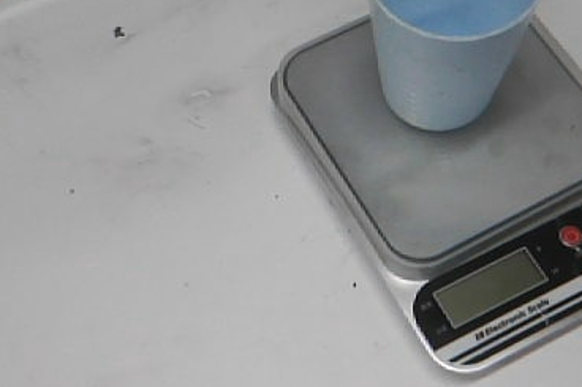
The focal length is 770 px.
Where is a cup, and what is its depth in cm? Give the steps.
Pixel: (449, 22)
Opposite edges: (375, 47), (517, 47)
Apparent size = 517 - 375 = 142 px
Actual size: about 6.2 cm
Depth = focal length * actual size / apparent size = 770 * 6.2 / 142 = 33.6 cm
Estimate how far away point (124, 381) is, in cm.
38.4
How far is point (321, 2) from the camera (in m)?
0.472
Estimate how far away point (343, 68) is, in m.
0.407
